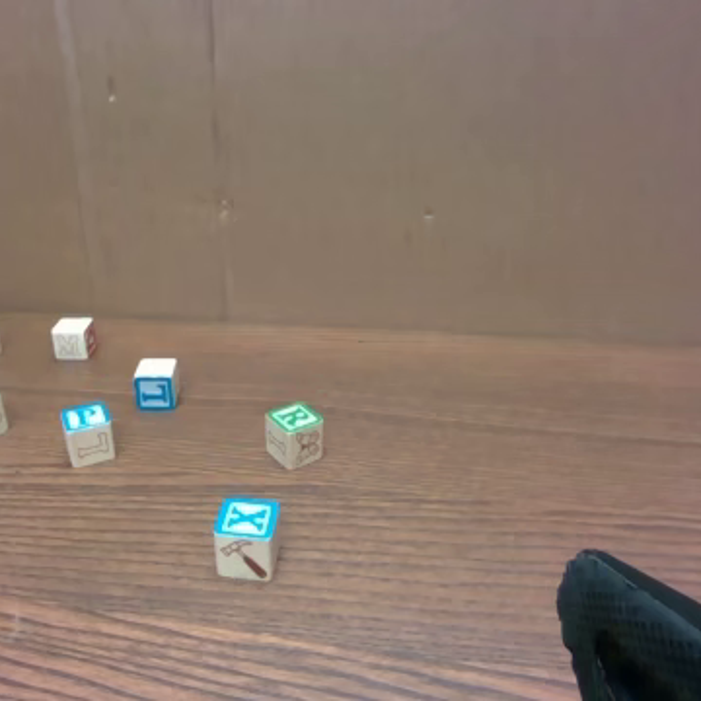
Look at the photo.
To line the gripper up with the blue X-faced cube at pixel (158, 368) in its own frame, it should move 8.1 cm to the left and 14.8 cm down.
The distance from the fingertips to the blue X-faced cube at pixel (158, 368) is 40.6 cm.
